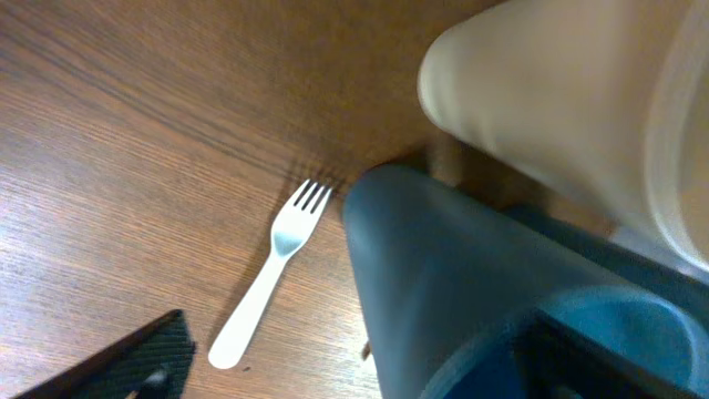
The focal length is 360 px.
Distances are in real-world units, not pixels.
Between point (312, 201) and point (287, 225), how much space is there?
2.4 centimetres

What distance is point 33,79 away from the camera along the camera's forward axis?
0.192 metres

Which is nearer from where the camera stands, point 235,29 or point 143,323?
point 235,29

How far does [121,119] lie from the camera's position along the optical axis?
0.205 metres

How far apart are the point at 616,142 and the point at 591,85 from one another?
16 mm

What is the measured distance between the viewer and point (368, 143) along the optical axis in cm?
23.5

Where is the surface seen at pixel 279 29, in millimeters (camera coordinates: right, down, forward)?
(-43, -98, 205)

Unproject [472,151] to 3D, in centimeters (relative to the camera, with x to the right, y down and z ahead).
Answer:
(8.1, -3.4, 24.9)

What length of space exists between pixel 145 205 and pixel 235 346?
120 millimetres

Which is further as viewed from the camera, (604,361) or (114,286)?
(114,286)

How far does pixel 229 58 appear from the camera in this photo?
0.205 meters

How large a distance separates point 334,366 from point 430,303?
0.222m

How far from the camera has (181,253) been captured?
0.778 ft

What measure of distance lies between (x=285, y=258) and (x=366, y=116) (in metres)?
0.108

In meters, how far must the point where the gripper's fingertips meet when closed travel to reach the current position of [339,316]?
0.189

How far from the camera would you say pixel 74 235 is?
0.221 metres

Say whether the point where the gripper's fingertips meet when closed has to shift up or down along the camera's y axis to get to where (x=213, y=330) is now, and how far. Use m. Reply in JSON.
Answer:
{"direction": "down", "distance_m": 0.061}

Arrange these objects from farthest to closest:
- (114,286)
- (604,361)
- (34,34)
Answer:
1. (114,286)
2. (34,34)
3. (604,361)

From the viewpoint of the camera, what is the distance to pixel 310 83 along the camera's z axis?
0.713ft

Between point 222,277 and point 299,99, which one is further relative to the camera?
point 222,277

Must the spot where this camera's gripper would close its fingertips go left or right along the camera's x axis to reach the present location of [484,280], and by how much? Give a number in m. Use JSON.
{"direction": "right", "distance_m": 0.035}

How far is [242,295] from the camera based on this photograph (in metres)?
0.255

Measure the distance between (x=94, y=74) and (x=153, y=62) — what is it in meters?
0.032

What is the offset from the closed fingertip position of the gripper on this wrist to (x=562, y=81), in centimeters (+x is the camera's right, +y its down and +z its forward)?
(5.7, -6.6, 0.2)

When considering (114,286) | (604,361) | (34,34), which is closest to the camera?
(604,361)

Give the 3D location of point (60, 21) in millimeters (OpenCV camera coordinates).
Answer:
(-154, -93, 186)

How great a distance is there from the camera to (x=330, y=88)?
8.66 inches
